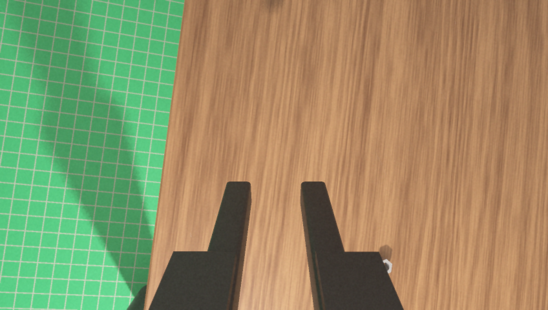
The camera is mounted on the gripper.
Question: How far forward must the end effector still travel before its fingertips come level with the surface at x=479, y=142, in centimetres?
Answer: Looks like 12.0 centimetres.

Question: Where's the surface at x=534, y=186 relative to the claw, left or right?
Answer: Easy: right.

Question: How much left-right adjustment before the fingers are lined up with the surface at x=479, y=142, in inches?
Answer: 8.0 inches right to line up with the surface at x=479, y=142.

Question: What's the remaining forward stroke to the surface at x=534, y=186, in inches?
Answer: 4.2 inches in the pointing direction.

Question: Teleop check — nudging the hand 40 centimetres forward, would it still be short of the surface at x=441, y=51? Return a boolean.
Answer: False

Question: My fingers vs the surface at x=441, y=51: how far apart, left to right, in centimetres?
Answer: Roughly 16.2 centimetres right.

